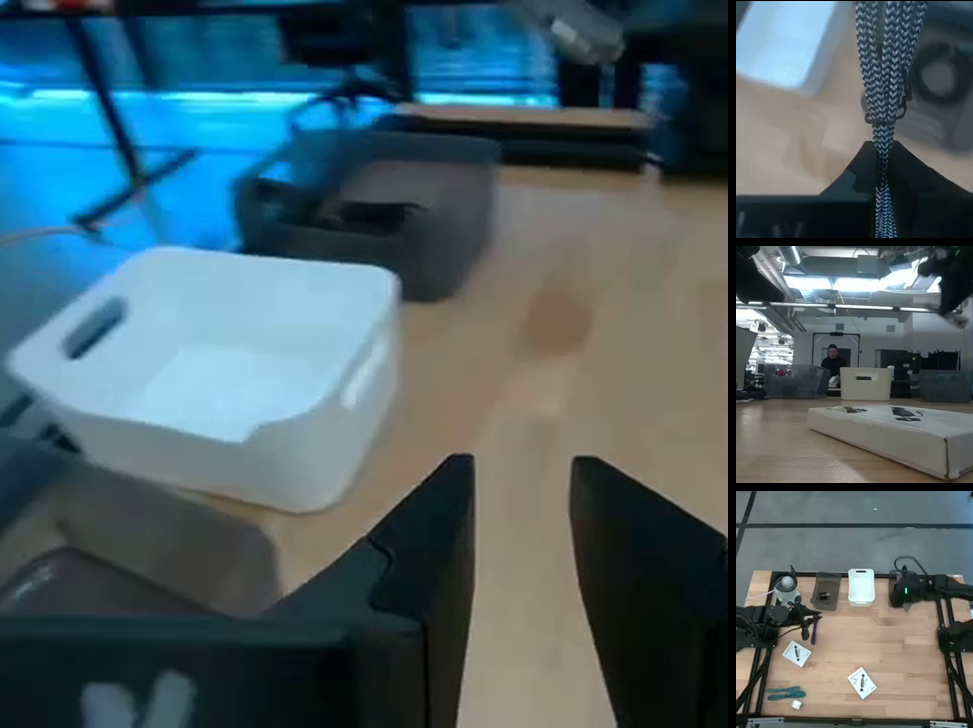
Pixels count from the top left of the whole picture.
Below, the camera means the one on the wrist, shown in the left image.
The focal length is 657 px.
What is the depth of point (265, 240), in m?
0.534
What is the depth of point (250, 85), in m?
3.624
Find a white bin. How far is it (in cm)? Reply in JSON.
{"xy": [227, 395], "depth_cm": 44.2}
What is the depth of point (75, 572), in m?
0.345
